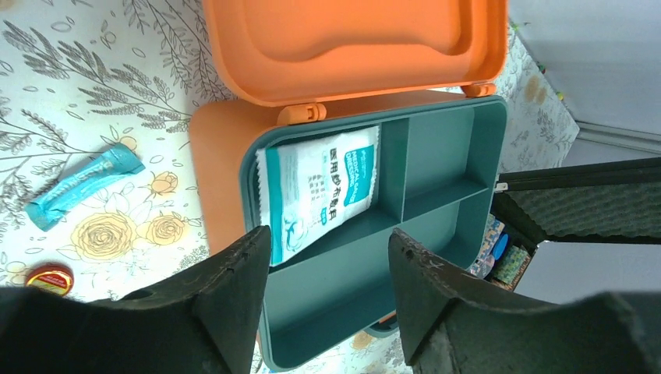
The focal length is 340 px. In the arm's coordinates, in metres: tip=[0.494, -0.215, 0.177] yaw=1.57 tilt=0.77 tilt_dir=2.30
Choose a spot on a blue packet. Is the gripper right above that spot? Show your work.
Blue packet: at (118, 164)
Spot straight below the gripper: (292, 208)
Gap right in the image ≈ -0.066 m
Gap up in the image ≈ 0.003 m
Image right, in the arm's axes = (cos(yaw), sin(yaw)) = (cos(1.57), sin(1.57)) = (0.001, 1.000)
Image up, in the arm's axes = (-sin(yaw), cos(yaw)) = (-1.000, 0.001)
Move = gap right × image right + gap up × image up = -0.066 × (0.001, 1.000) + 0.003 × (-1.000, 0.001) = (-0.003, -0.066) m
Goal = tip + move = (0.494, -0.215) + (-0.003, -0.066) = (0.491, -0.281) m
Distance to move = √((-0.003)² + (-0.066)²) = 0.066 m
Lined up (within 0.02 m)? 0.066 ≥ 0.02, so no
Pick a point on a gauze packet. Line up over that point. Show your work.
Gauze packet: at (315, 173)
Spot straight below the gripper: (292, 208)
Gap right in the image ≈ 0.018 m
Gap up in the image ≈ 0.013 m
Image right, in the arm's axes = (cos(yaw), sin(yaw)) = (cos(1.57), sin(1.57)) = (0.001, 1.000)
Image up, in the arm's axes = (-sin(yaw), cos(yaw)) = (-1.000, 0.001)
Move = gap right × image right + gap up × image up = 0.018 × (0.001, 1.000) + 0.013 × (-1.000, 0.001) = (-0.013, 0.018) m
Goal = tip + move = (0.494, -0.215) + (-0.013, 0.018) = (0.481, -0.197) m
Distance to move = √((-0.013)² + 0.018²) = 0.022 m
Lined up to begin with (within 0.02 m)? 0.022 ≥ 0.02, so no
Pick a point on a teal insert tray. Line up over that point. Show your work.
Teal insert tray: at (329, 296)
Spot straight below the gripper: (292, 208)
Gap right in the image ≈ 0.040 m
Gap up in the image ≈ -0.092 m
Image right, in the arm's axes = (cos(yaw), sin(yaw)) = (cos(1.57), sin(1.57)) = (0.001, 1.000)
Image up, in the arm's axes = (-sin(yaw), cos(yaw)) = (-1.000, 0.001)
Move = gap right × image right + gap up × image up = 0.040 × (0.001, 1.000) + (-0.092) × (-1.000, 0.001) = (0.092, 0.040) m
Goal = tip + move = (0.494, -0.215) + (0.092, 0.040) = (0.586, -0.175) m
Distance to move = √(0.092² + 0.040²) = 0.100 m
Lined up to begin with (within 0.02 m)? 0.100 ≥ 0.02, so no
